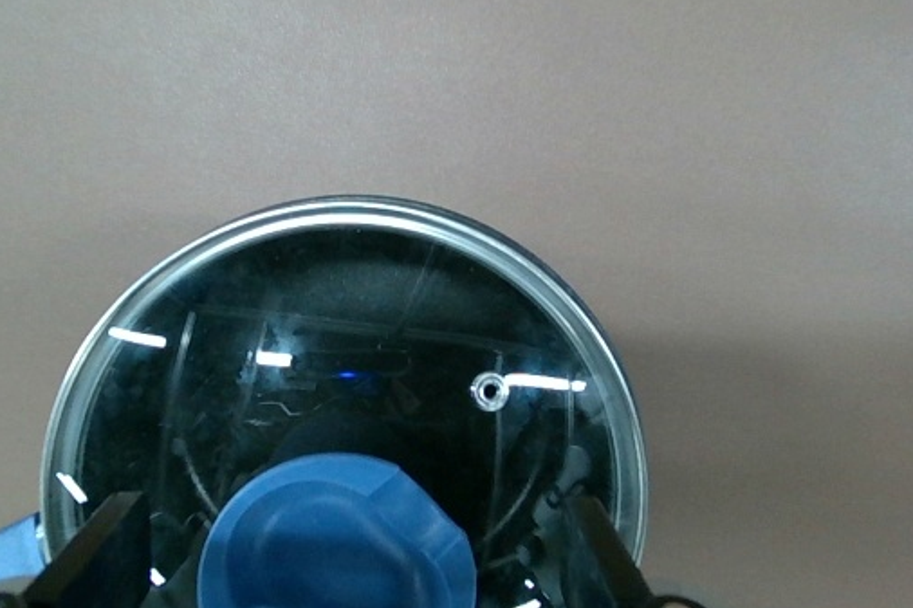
Is the pointing axis of your fingers within 0.05 m of the lid at pixel 370,327?
Options: Yes | No
-> Yes
Along the tool's pointing axis, how far past the tip is the lid at pixel 370,327?
Options: 0.021 m | 0.031 m | 0.047 m
-> 0.047 m
Tell me the sideways distance I'd have to cover to line up with the blue knob. (in metres)
-> left: 0.005 m
Measure how far the blue knob sits above or below the gripper's centerline in the wrist view. (in metres)
-> down: 0.010 m
How far back from the lens is the blue knob?
Options: 0.101 m | 0.157 m
-> 0.157 m
